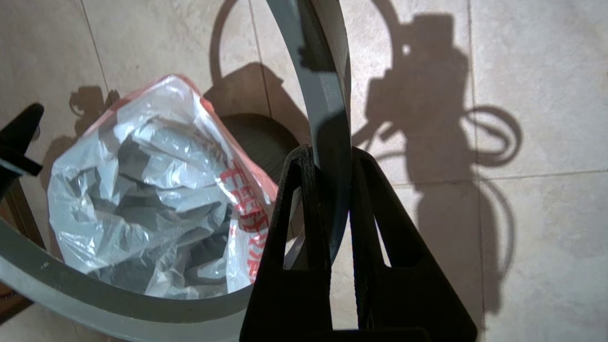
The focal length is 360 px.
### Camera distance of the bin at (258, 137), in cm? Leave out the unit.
52.7

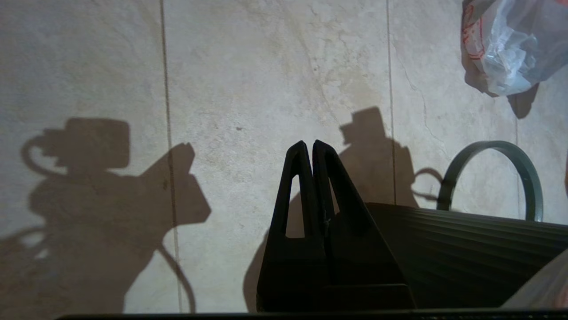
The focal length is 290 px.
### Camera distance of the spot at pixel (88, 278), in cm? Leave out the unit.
27.3

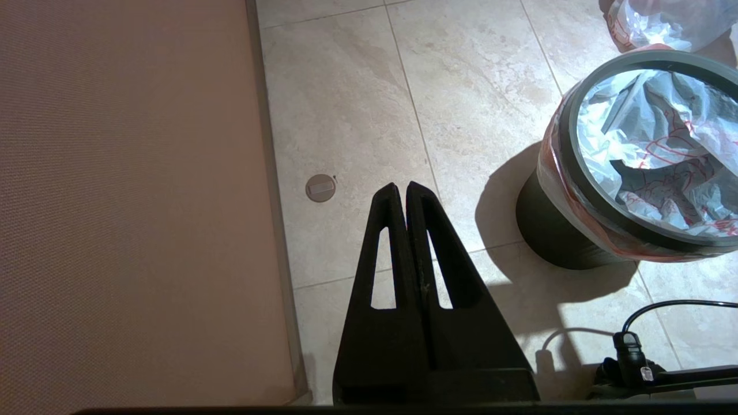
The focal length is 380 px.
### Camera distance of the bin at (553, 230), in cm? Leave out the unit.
56.7

